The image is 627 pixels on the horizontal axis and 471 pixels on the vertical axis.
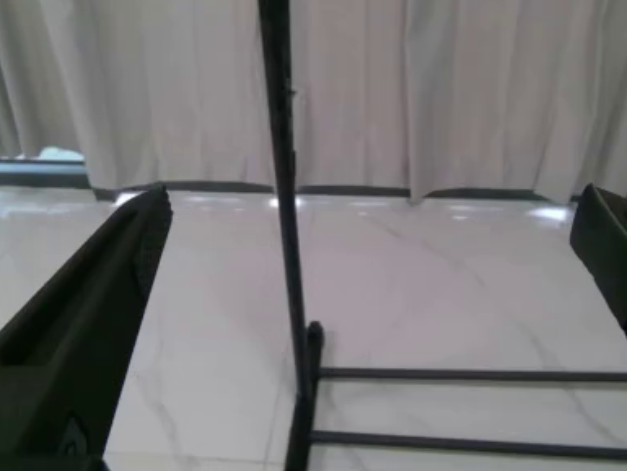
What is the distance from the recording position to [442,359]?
1.072m

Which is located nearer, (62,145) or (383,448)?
(383,448)

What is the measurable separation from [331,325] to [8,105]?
47.13 inches

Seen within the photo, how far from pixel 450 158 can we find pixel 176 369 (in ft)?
3.195

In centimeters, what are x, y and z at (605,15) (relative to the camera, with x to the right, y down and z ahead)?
(74.4, -55.9, 128.1)

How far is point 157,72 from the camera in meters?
1.500

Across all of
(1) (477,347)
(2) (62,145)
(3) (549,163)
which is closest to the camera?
(1) (477,347)

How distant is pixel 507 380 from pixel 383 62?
0.885 m

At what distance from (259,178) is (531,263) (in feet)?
2.684

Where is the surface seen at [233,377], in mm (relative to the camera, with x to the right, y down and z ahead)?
(-154, 280, 1050)

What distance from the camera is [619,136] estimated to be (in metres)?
1.367

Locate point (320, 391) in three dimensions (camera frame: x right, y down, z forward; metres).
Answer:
(0.016, 0.299, 1.011)

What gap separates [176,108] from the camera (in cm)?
154.7

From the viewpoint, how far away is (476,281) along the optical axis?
1.273 meters

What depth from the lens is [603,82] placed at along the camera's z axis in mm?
1356

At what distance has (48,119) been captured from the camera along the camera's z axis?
1611 millimetres

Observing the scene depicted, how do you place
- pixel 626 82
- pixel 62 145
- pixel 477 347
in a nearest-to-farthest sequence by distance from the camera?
pixel 477 347
pixel 626 82
pixel 62 145

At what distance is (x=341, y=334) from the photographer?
1.140 meters

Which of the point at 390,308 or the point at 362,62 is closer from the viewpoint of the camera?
the point at 390,308

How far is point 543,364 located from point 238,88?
3.437 ft

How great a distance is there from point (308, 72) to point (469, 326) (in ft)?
2.670

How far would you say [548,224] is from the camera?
146.0cm

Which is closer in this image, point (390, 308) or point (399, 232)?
point (390, 308)
